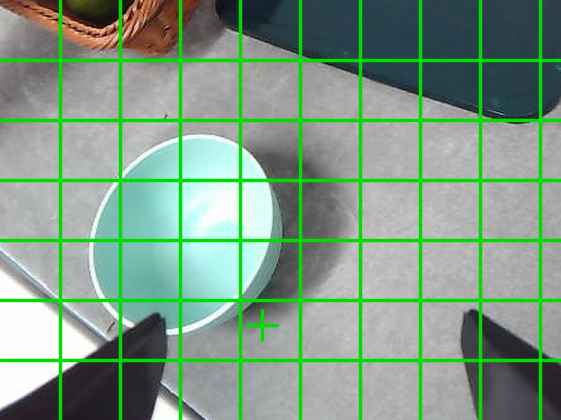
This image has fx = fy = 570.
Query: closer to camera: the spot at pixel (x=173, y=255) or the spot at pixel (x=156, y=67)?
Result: the spot at pixel (x=173, y=255)
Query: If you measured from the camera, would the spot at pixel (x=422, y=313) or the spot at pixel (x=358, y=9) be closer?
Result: the spot at pixel (x=422, y=313)
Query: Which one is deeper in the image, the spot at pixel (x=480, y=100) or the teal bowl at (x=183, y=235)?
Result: the teal bowl at (x=183, y=235)
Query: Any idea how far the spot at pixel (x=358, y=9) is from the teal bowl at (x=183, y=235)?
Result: roughly 7.8 inches
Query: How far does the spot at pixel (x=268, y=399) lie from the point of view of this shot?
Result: roughly 13.2 inches
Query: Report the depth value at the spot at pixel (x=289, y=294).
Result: roughly 13.8 inches
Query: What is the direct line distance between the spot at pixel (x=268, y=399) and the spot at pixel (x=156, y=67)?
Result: roughly 10.7 inches
